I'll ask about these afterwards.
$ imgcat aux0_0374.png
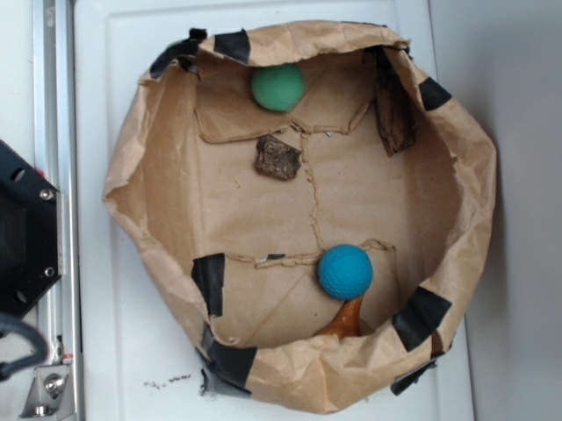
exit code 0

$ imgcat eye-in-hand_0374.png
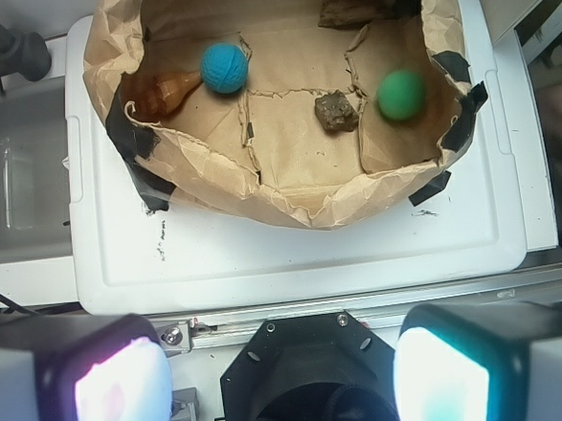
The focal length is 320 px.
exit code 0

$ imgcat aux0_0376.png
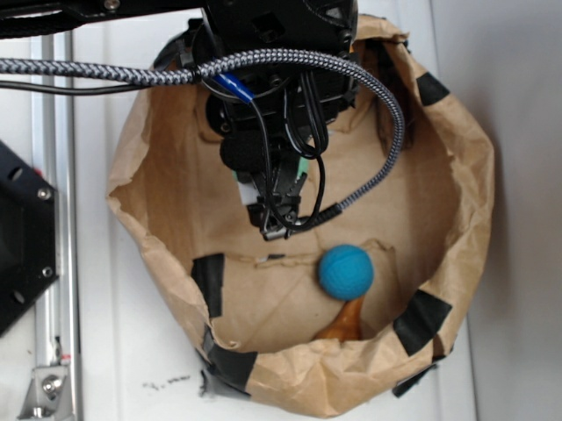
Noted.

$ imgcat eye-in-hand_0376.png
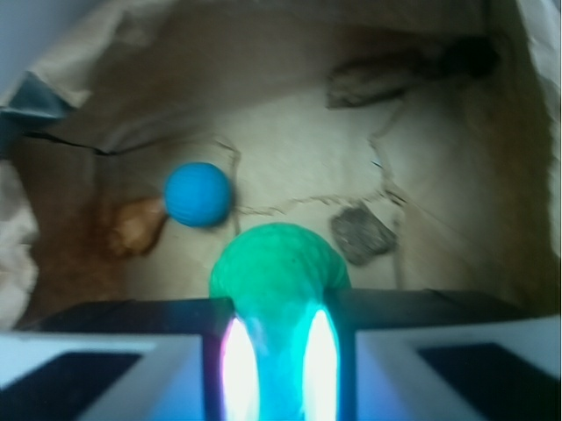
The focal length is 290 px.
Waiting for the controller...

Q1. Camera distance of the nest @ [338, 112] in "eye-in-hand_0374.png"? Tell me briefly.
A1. 270 millimeters from the camera.

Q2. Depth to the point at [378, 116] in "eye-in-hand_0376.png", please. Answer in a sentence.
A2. The camera is 185 millimeters from the point at [378, 116] in "eye-in-hand_0376.png".

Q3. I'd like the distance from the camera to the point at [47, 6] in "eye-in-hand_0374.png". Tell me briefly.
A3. 277 millimeters.

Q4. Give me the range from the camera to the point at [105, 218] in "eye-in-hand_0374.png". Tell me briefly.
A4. Somewhere near 282 millimeters.

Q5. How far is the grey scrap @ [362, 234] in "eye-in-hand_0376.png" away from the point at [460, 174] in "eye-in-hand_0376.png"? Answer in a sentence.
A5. That's roughly 74 millimeters.

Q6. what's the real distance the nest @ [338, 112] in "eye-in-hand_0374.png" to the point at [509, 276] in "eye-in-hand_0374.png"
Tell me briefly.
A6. Roughly 215 millimeters.

